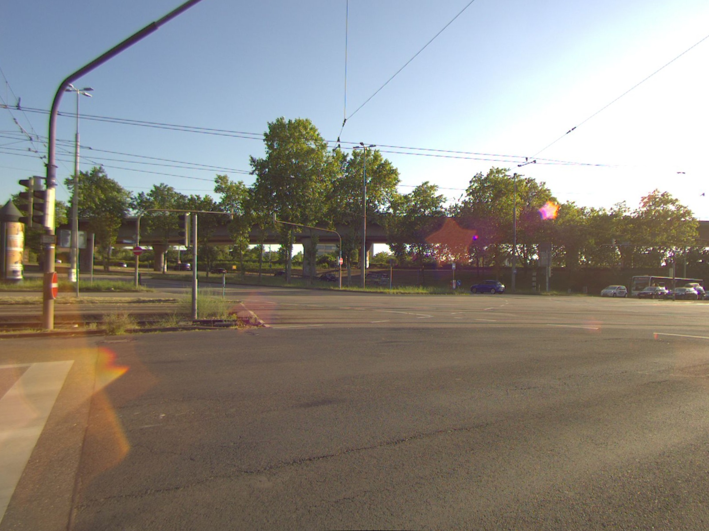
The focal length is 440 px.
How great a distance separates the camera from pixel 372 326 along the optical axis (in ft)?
38.8

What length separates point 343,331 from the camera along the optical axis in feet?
34.3

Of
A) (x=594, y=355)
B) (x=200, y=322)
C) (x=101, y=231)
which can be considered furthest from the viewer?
(x=101, y=231)

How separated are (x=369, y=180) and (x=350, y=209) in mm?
5543

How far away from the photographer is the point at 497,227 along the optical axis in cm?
6368

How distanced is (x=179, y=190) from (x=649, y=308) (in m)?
71.4

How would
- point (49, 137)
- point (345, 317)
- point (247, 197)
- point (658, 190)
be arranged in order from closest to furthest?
point (49, 137), point (345, 317), point (247, 197), point (658, 190)

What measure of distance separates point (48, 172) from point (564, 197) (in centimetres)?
6808

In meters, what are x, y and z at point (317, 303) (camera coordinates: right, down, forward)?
(-1.64, 1.66, 19.90)

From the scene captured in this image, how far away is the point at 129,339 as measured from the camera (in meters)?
8.89

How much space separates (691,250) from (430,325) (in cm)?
8669

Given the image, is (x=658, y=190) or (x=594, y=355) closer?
(x=594, y=355)

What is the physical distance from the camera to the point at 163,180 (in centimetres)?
7294

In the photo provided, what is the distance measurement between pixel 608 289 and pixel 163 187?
2653 inches

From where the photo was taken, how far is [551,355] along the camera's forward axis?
7995mm

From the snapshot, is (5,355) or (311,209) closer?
(5,355)

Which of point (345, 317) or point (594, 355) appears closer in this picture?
point (594, 355)

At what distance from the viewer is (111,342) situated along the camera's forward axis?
8406 mm

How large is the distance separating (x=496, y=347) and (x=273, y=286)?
31213 mm

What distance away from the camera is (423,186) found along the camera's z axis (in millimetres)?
73033

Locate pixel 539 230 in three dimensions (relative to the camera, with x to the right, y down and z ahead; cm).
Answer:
(2626, -478, 6080)

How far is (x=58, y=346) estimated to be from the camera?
7.96 m

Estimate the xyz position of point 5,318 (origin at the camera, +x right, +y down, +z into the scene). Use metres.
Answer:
(-10.30, 1.51, 13.42)
